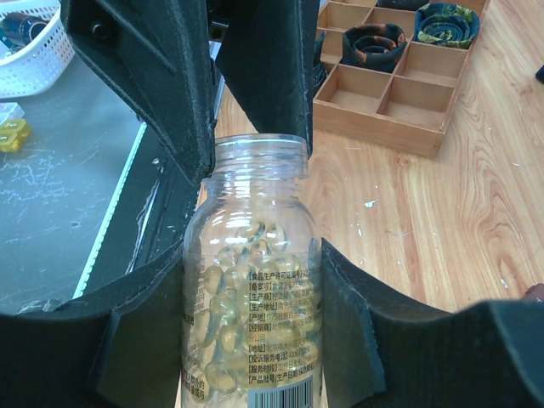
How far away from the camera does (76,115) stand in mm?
584

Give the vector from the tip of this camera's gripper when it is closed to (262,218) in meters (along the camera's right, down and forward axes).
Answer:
(0.004, -0.015, -0.048)

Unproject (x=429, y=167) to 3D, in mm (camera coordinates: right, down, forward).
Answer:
(208, -45, 427)

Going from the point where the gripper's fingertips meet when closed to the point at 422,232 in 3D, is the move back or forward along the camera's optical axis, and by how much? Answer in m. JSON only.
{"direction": "forward", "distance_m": 0.230}

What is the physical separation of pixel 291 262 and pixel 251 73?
92 millimetres

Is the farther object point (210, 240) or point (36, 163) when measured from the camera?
point (36, 163)

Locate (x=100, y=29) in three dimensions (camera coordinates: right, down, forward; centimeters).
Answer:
(-6.2, -6.4, 12.1)

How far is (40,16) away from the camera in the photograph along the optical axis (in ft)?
2.23

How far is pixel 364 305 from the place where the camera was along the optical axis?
0.07m

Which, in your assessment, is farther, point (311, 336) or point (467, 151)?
point (467, 151)

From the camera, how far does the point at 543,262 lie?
34.2cm

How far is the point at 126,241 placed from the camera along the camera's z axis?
42.6 cm

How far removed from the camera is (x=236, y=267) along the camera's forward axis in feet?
0.32

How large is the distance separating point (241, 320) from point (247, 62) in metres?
0.11

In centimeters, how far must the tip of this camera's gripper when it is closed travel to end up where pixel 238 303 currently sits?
5.4

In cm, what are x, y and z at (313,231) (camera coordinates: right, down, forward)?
(1.5, 1.0, 11.1)

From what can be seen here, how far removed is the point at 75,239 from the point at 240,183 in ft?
1.38

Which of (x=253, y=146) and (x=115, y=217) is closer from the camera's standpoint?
(x=253, y=146)

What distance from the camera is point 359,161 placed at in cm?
44.7

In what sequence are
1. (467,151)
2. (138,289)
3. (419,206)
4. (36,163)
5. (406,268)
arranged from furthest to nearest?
(36,163) > (467,151) > (419,206) > (406,268) > (138,289)

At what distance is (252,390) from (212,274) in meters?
0.04

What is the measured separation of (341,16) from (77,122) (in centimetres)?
50.7

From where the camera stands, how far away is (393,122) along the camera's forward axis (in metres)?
0.42

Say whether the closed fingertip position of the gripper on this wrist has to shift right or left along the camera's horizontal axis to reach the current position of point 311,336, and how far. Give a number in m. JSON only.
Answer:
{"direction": "right", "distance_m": 0.019}

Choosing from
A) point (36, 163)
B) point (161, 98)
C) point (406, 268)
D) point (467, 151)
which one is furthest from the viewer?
point (36, 163)

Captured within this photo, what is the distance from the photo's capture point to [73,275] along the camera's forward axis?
40.9cm

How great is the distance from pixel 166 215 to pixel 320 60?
322 mm
